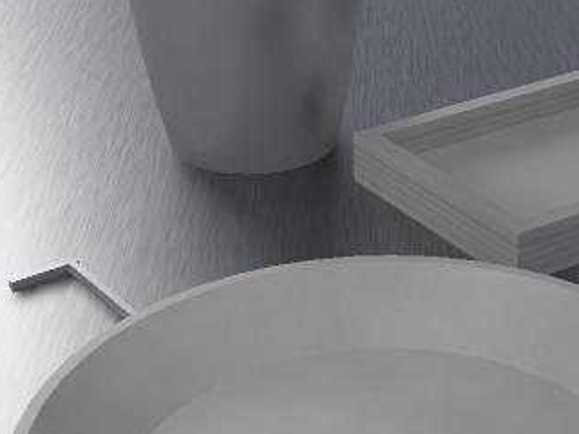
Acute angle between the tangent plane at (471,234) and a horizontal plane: 90°
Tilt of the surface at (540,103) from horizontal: 90°
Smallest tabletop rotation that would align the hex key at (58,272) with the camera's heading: 33°
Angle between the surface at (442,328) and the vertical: 50°
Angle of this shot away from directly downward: 63°
